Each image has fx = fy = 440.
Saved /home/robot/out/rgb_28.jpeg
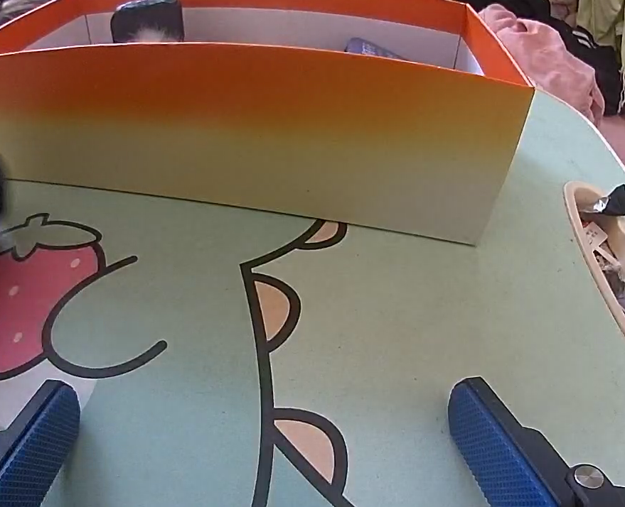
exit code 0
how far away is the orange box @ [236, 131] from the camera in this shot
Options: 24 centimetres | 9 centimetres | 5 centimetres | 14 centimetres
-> 14 centimetres
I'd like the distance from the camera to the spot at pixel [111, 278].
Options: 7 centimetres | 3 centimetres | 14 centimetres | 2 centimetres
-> 14 centimetres
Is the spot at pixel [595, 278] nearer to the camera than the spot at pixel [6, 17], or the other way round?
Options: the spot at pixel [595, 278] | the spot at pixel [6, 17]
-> the spot at pixel [595, 278]
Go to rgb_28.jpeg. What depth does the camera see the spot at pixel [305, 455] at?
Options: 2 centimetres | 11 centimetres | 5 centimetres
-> 11 centimetres
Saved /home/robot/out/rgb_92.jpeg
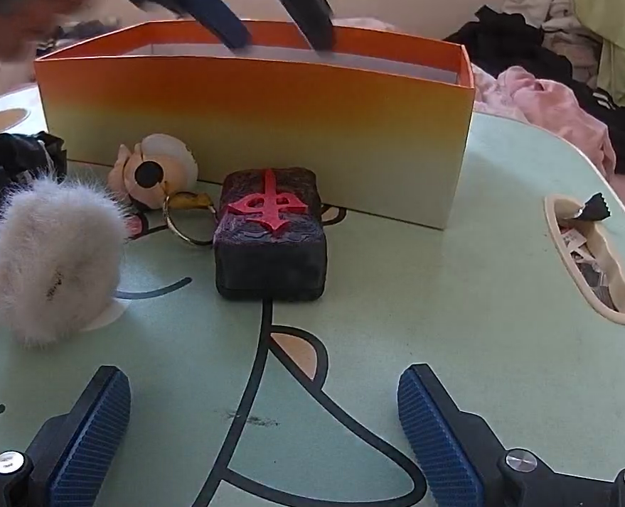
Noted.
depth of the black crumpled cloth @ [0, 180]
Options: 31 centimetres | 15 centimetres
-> 15 centimetres
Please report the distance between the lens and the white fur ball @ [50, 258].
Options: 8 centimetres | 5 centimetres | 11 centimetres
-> 11 centimetres
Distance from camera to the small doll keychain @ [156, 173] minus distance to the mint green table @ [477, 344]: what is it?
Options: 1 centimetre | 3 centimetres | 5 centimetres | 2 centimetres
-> 3 centimetres
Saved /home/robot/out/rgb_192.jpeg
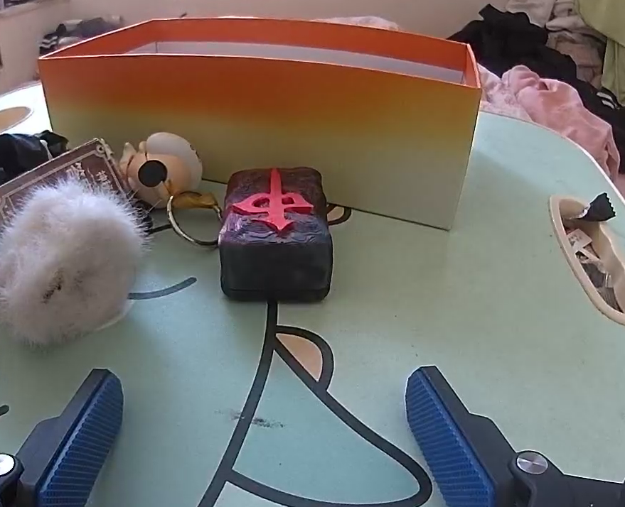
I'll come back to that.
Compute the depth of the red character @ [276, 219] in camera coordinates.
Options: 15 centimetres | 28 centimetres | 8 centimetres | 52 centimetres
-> 15 centimetres
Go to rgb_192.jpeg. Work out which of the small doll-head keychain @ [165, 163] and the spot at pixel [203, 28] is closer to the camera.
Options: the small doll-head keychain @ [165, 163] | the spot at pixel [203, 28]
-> the small doll-head keychain @ [165, 163]
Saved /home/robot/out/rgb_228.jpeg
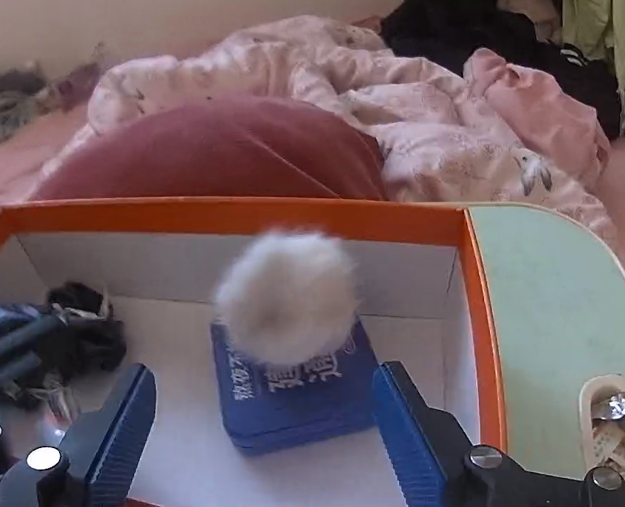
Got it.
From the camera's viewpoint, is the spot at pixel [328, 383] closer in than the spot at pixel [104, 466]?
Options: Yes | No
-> No
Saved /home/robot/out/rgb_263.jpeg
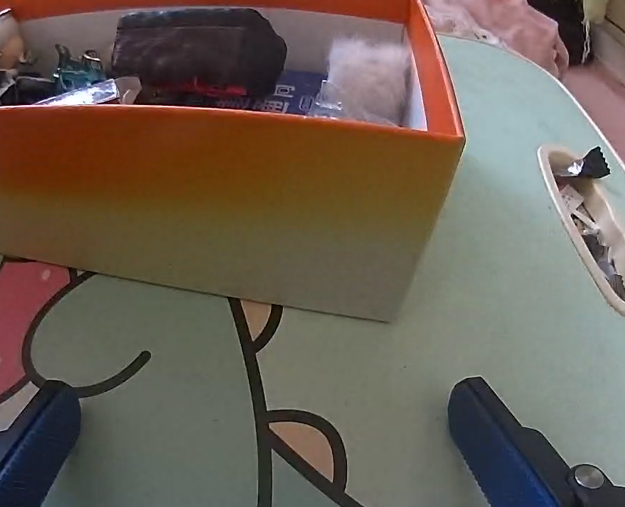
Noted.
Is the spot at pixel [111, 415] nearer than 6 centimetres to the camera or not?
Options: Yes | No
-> No
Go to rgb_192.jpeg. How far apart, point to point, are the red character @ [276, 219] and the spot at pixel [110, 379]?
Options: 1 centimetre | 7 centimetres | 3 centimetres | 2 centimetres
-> 7 centimetres
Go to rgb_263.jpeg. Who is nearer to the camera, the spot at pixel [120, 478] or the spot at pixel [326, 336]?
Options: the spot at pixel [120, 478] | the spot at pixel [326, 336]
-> the spot at pixel [120, 478]
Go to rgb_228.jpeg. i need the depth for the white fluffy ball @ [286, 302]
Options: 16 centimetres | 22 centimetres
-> 16 centimetres
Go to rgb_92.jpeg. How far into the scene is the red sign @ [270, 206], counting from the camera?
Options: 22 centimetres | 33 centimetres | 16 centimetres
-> 16 centimetres
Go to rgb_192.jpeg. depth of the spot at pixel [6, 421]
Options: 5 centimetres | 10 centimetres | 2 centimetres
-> 10 centimetres
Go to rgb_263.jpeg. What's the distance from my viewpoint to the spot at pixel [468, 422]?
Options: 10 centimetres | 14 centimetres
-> 10 centimetres
